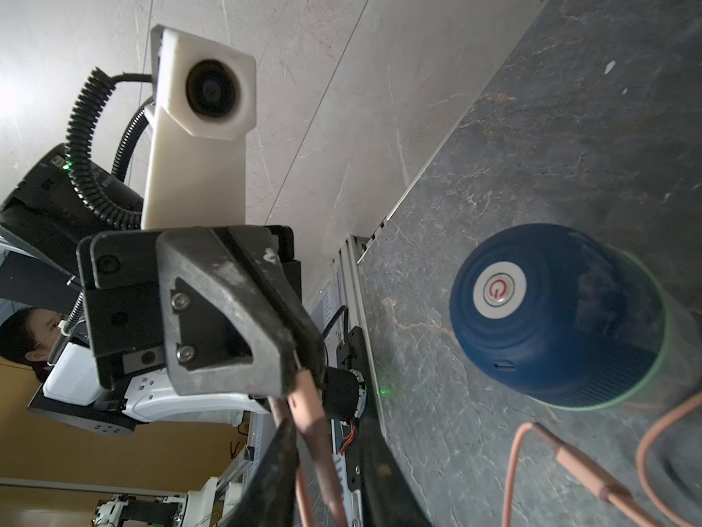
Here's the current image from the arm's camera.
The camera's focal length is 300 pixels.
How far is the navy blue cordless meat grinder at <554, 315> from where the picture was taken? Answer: approximately 137mm
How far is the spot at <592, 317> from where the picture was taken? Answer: approximately 133mm
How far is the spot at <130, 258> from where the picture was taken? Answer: approximately 119mm
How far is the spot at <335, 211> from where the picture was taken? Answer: approximately 602mm
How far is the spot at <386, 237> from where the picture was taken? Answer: approximately 506mm
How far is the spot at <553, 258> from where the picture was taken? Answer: approximately 145mm
